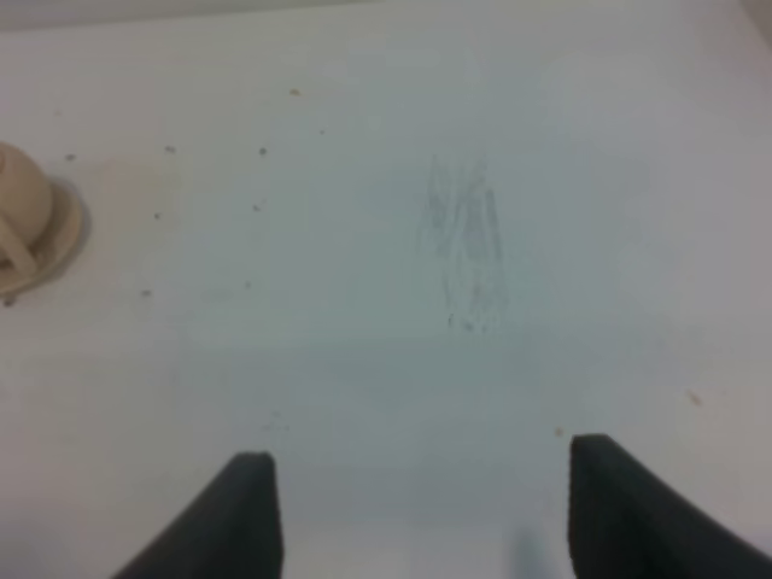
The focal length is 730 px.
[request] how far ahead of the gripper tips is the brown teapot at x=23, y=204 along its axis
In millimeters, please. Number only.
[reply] 289
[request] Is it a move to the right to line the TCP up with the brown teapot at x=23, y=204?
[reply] no
